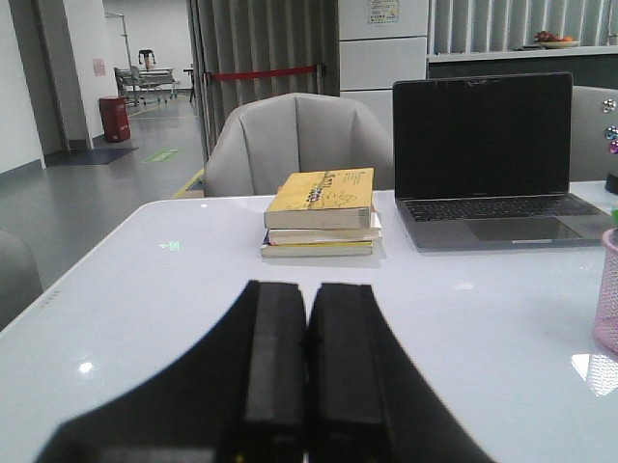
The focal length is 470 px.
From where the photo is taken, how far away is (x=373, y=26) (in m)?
3.187

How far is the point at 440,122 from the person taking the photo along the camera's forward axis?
81.5cm

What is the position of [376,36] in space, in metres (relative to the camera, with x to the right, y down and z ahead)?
(0.446, -1.171, 3.203)

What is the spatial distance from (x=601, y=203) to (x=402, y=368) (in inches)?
33.75

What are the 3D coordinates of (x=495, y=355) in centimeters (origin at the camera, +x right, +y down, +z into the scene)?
(16.7, 13.1, 42.8)

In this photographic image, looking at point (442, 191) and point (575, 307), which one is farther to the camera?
point (442, 191)

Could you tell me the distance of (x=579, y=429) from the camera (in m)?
0.342

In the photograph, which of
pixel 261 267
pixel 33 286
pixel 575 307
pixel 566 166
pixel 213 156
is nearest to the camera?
pixel 575 307

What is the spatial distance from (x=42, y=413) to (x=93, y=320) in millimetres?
142

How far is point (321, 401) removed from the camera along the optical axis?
76 millimetres

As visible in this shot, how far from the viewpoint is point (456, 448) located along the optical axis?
6.7 cm

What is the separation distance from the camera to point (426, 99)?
2.657 feet

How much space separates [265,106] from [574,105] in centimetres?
73.4

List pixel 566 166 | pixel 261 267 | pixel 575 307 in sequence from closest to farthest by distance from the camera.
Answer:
pixel 575 307
pixel 261 267
pixel 566 166

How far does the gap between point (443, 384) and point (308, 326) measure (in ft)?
1.084

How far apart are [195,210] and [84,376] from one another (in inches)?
18.31

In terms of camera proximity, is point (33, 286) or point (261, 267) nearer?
point (261, 267)

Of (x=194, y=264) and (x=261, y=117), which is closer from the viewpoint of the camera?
(x=194, y=264)

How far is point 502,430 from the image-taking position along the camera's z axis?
13.60 inches

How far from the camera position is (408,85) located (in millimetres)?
807

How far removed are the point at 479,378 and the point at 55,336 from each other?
0.416 meters

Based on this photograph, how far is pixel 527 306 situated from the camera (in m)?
0.501

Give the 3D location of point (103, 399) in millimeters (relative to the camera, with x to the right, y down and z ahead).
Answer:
(-172, 159, 399)
